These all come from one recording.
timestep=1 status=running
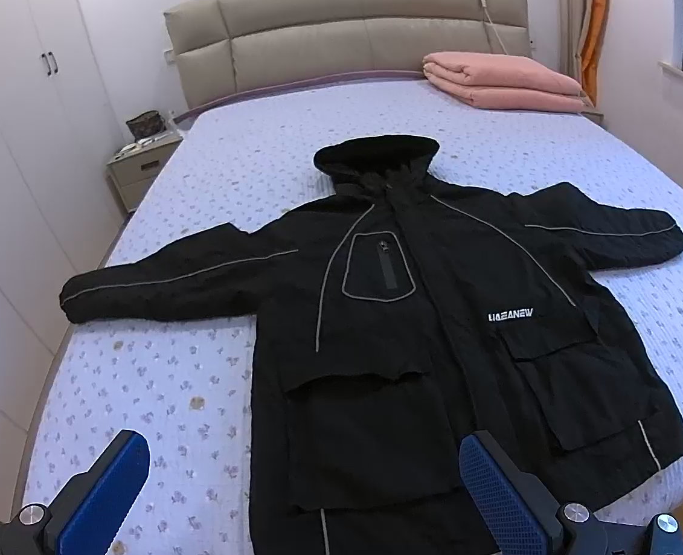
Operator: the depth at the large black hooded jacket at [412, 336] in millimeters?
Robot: 454mm
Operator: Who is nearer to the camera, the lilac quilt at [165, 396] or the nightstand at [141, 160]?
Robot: the lilac quilt
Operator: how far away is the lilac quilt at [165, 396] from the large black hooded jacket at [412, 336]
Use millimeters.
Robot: 333mm
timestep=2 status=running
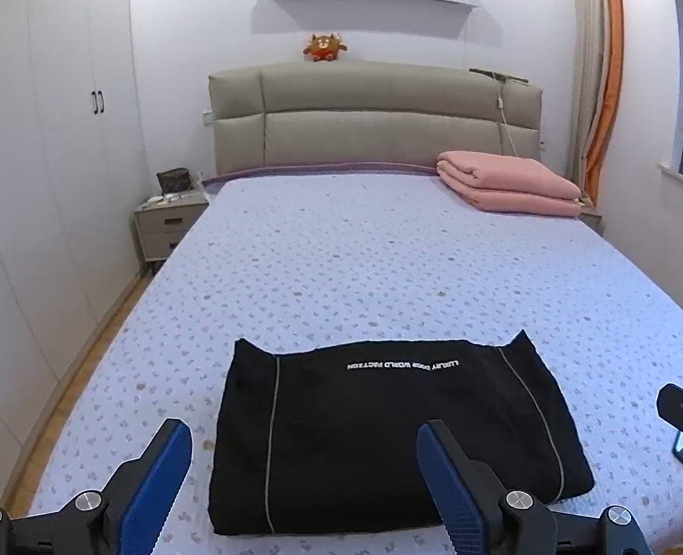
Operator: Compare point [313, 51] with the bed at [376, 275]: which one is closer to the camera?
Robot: the bed at [376, 275]
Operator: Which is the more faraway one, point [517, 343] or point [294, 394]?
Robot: point [517, 343]
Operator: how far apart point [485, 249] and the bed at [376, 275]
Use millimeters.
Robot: 427mm
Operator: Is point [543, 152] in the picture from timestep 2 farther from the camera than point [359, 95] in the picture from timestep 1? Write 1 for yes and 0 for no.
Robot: 1
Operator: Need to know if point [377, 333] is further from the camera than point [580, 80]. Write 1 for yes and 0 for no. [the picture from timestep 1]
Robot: 0
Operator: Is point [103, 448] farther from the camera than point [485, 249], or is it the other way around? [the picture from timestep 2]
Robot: point [485, 249]
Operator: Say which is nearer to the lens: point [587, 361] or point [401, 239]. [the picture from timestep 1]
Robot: point [587, 361]
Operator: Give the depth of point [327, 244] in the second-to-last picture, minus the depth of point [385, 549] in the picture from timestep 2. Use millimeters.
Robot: 239mm
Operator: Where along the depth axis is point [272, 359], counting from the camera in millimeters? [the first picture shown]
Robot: 437mm
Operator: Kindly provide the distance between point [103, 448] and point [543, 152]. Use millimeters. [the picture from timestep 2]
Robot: 2640mm
